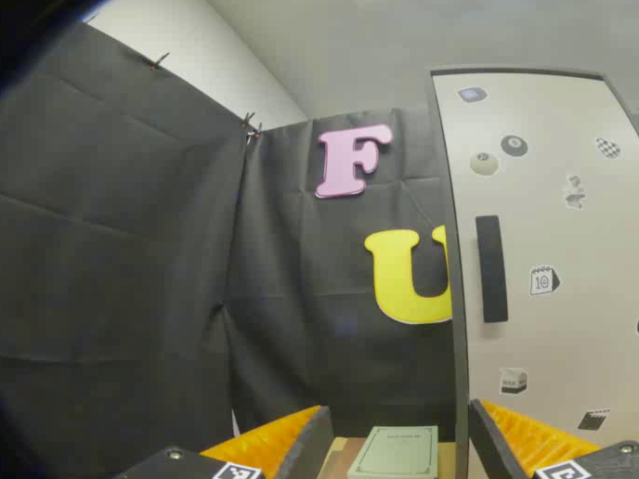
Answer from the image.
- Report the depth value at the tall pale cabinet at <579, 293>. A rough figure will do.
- Roughly 11 in from the viewpoint.
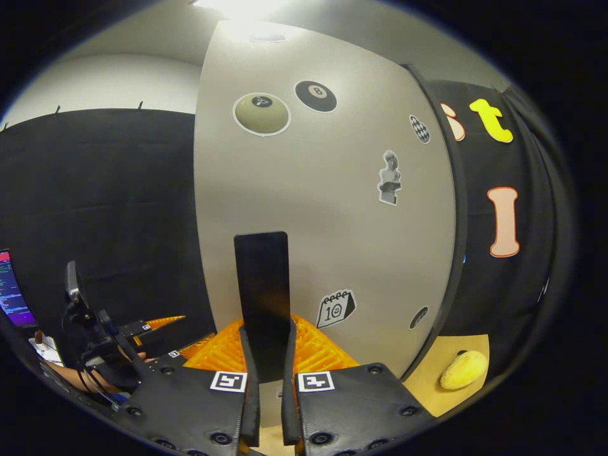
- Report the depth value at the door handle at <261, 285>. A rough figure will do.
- Roughly 4 in from the viewpoint.
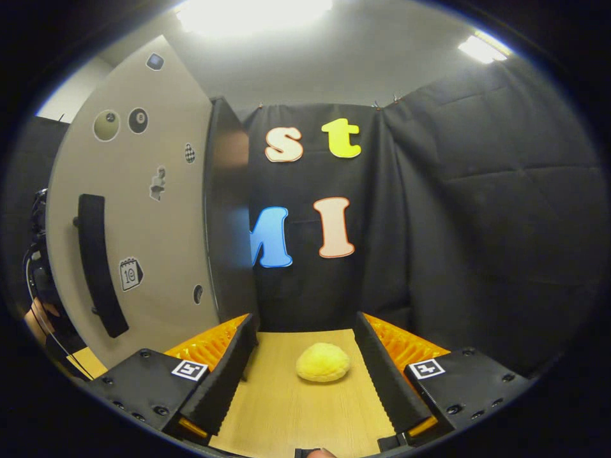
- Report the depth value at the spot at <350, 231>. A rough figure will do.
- Roughly 36 in from the viewpoint.
